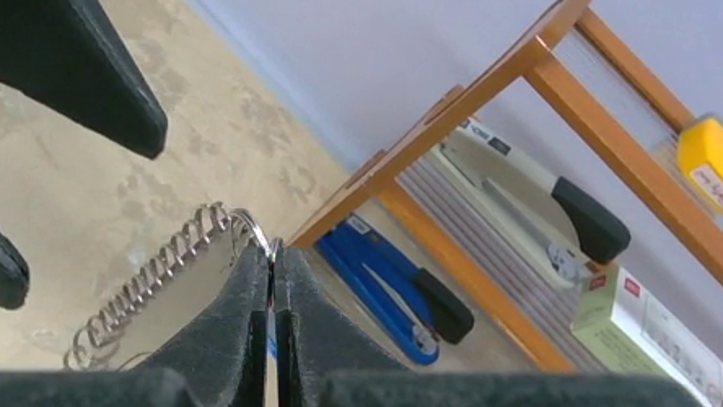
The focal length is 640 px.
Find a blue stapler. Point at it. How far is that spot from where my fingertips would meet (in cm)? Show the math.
Where the fingertips would meet: pixel (271, 258), depth ≈ 15.0 cm
Blue stapler: pixel (365, 259), depth ≈ 55.3 cm
Ahead = object depth - fingertip depth = 55.3 - 15.0 = 40.3 cm
Right of the fingertips ≈ 7.8 cm
Down from the fingertips ≈ 4.3 cm
Straight-line distance = √(ahead² + right² + down²) = √(40.3² + 7.8² + 4.3²) = 41.3 cm
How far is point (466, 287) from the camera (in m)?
0.423
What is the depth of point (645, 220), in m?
0.514
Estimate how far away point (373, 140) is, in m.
0.651
